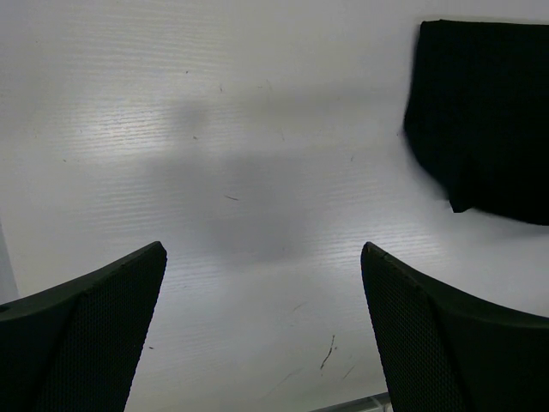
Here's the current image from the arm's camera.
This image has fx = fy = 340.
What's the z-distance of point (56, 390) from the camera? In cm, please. Approximately 7.6 centimetres.
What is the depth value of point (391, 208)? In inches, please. Approximately 12.9 inches.
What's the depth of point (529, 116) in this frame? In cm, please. Approximately 33.7 centimetres.
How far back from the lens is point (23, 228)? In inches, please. Approximately 10.0 inches.
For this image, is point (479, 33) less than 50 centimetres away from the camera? Yes.
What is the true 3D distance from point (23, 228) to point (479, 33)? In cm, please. Approximately 42.0 centimetres.
